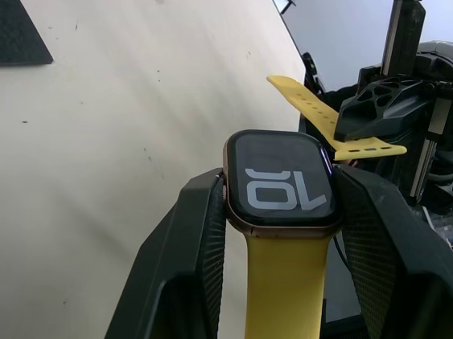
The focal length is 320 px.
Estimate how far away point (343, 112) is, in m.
0.133
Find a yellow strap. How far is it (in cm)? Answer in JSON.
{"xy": [286, 267], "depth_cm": 8.9}
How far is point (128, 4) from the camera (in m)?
0.194
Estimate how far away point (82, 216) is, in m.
0.124
